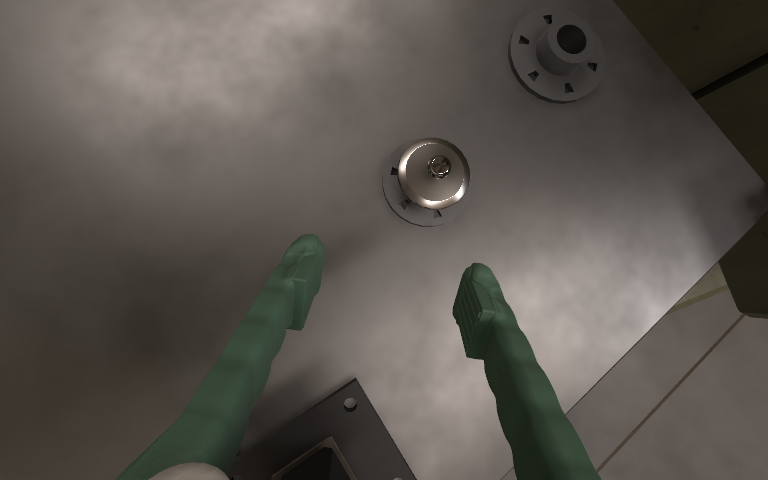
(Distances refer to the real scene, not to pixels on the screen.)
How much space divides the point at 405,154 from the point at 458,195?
61 millimetres

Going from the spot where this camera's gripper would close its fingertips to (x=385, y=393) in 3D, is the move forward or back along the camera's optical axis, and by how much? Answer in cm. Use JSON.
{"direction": "forward", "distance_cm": 13.8}

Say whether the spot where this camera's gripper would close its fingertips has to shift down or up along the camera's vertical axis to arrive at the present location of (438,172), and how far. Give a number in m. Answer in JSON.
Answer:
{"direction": "up", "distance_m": 0.077}

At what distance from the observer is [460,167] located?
311 millimetres

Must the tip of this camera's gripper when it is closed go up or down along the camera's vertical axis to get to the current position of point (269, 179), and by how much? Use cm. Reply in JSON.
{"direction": "up", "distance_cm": 7.8}

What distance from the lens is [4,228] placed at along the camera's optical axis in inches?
11.61

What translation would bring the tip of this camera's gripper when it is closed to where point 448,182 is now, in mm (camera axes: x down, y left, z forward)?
(-72, -55, 131)

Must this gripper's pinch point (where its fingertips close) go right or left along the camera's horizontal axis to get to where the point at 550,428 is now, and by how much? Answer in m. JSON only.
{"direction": "right", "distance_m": 0.041}

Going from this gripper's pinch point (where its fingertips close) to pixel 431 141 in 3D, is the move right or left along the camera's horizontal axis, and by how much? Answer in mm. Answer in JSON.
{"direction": "right", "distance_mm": 40}

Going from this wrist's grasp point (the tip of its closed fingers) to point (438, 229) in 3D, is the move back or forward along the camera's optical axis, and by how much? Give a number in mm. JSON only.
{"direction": "forward", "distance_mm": 162}

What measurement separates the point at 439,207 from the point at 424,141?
63 mm

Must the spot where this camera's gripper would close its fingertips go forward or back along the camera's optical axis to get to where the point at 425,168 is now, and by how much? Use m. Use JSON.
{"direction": "forward", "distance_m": 0.130}

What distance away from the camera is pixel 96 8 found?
0.326m

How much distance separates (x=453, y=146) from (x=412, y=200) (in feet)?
0.213

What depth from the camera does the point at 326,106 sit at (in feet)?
1.116

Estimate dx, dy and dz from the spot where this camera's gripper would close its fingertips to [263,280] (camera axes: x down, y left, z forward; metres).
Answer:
(0.017, 0.115, 0.138)

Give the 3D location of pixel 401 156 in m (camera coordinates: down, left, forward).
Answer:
(-0.076, -0.016, 0.309)

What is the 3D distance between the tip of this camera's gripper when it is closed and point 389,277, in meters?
0.152

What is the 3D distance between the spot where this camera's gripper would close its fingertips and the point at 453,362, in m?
0.188

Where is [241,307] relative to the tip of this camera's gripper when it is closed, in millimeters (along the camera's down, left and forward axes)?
(41, 133, 133)
